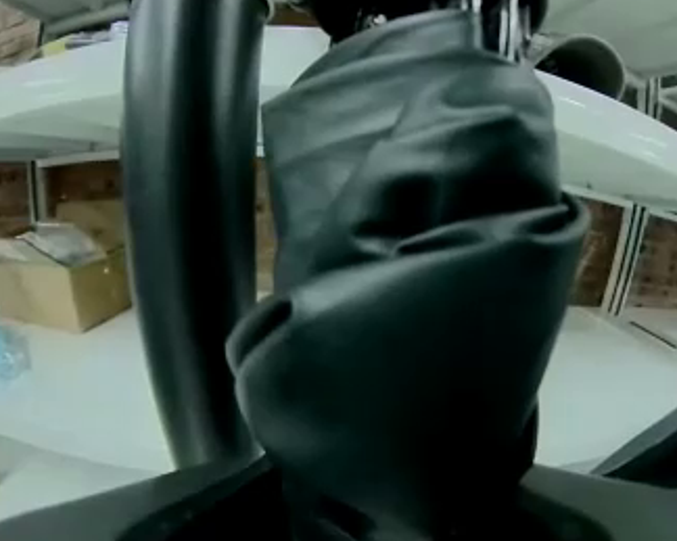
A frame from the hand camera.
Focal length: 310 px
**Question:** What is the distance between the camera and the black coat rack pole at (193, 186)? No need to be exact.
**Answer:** 10 cm

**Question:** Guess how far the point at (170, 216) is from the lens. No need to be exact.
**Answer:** 10 cm

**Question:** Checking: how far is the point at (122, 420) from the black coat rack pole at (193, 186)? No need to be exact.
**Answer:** 44 cm

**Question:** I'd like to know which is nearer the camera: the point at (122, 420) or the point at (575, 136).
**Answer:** the point at (575, 136)

